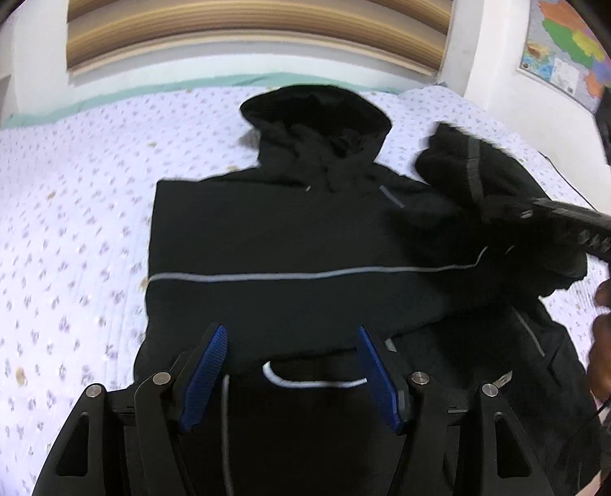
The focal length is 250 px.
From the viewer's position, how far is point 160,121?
0.435 m

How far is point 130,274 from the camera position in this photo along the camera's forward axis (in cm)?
19.7

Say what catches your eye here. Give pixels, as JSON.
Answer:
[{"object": "black hooded jacket", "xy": [283, 244]}, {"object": "sleeve", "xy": [474, 175]}, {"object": "wall map", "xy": [560, 53]}, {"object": "bed", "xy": [63, 228]}, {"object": "striped headboard", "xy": [259, 28]}, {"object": "thin black cable", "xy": [577, 192]}]

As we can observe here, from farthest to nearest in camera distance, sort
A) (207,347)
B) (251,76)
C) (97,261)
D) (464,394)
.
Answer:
1. (251,76)
2. (97,261)
3. (207,347)
4. (464,394)

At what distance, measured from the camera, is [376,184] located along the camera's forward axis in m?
0.372

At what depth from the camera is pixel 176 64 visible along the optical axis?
0.532 m

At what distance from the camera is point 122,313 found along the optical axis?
0.171 metres

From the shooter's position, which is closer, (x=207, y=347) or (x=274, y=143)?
(x=207, y=347)

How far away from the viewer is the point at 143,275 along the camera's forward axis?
0.201 m

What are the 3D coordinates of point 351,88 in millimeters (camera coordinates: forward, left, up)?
(721, -162, 543)

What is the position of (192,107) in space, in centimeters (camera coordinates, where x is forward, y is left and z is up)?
(48.2, 26.2, 33.6)

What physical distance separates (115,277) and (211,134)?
0.322 meters

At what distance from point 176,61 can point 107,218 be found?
0.624m

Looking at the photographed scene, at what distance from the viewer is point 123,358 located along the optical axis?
147mm

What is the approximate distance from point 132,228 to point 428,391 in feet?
0.973

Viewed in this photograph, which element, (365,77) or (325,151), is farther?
(365,77)

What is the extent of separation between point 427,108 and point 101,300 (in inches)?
37.37

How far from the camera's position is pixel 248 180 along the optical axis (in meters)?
0.317
